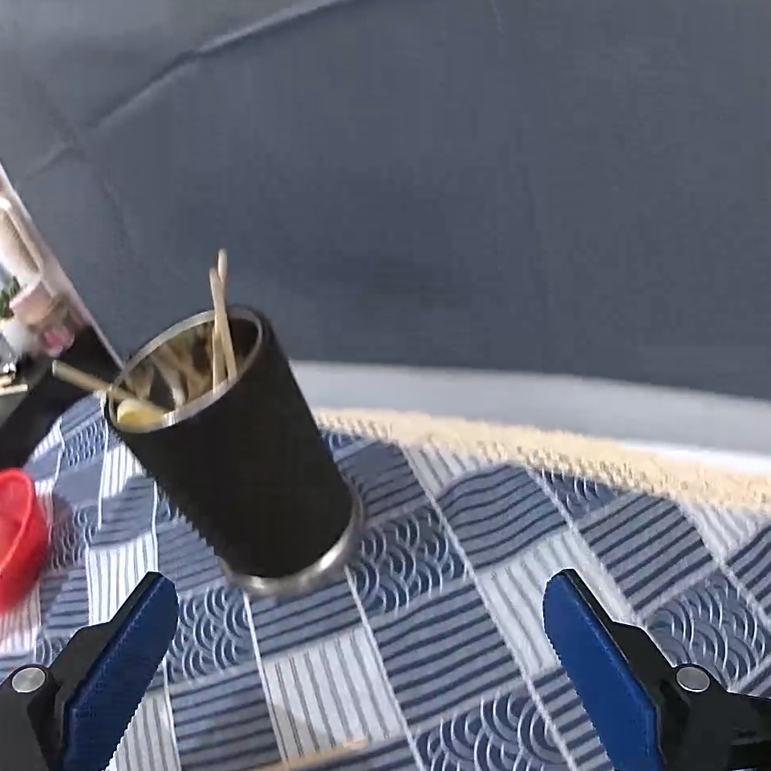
depth reading for the grey backdrop board ... 20.8 cm
the black cup measured length ... 19.2 cm
nearer of the red bowl and the black cup ... The black cup
the black cup real width ... 9.5 cm
